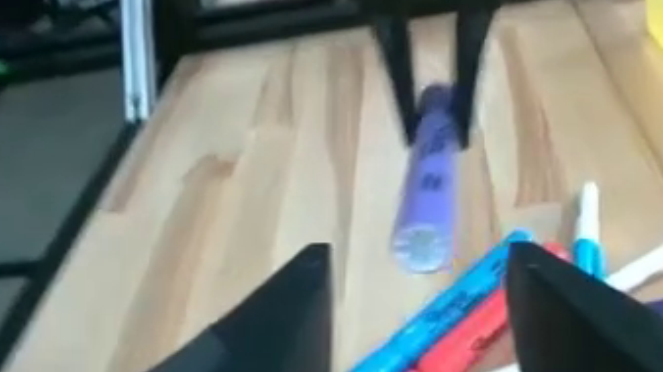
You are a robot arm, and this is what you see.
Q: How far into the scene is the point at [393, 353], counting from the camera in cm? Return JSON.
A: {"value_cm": 28.6}
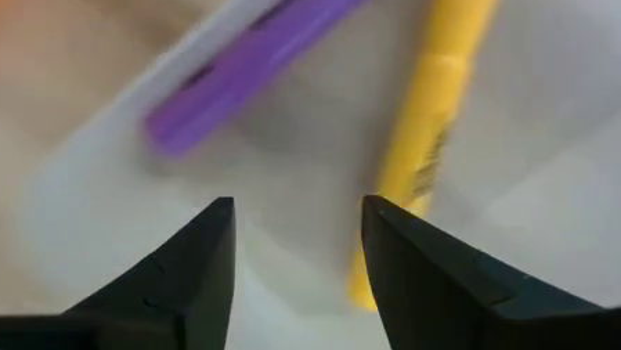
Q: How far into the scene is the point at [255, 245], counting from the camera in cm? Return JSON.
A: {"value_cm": 17.9}
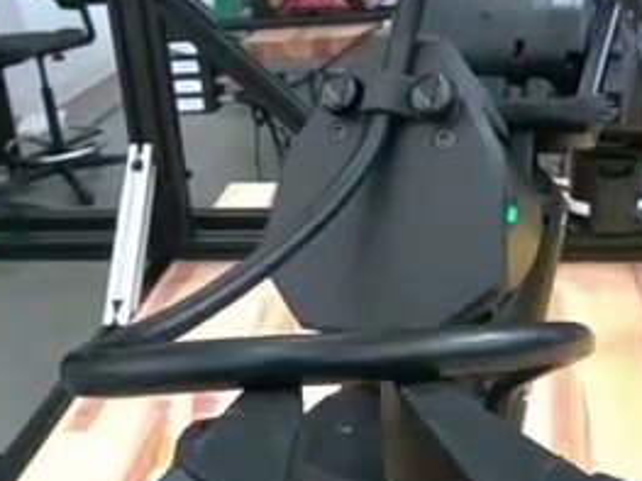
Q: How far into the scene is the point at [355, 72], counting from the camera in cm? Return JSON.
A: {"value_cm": 20.6}
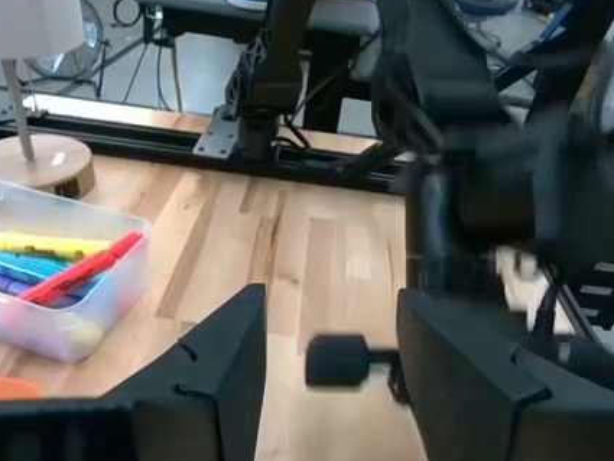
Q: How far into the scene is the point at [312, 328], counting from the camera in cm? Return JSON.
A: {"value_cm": 42.9}
